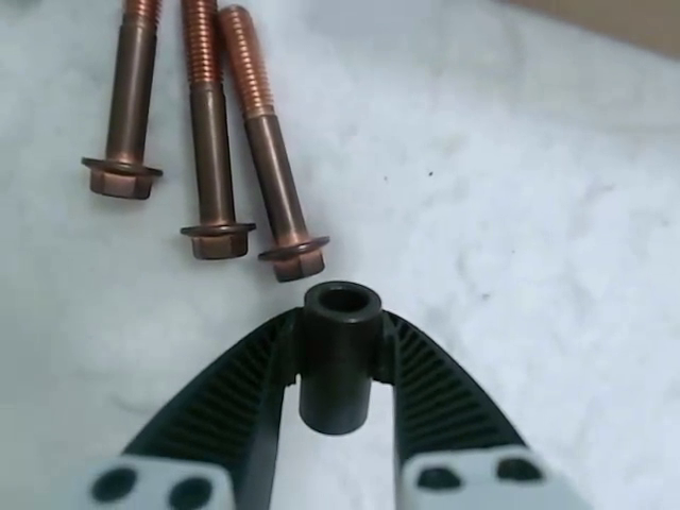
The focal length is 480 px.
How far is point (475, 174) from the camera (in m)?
0.14
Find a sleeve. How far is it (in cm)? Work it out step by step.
Pixel: (338, 372)
Edge pixels: (343, 434), (350, 282)
Apparent span = √((350 − 343)² + (434 − 282)²) = 152 px
Physical span ≈ 4.0 cm
Depth = focal length × physical span / apparent span = 480 × 4.0 / 152 = 12.6 cm
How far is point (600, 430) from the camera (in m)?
0.15
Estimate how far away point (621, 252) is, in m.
0.15
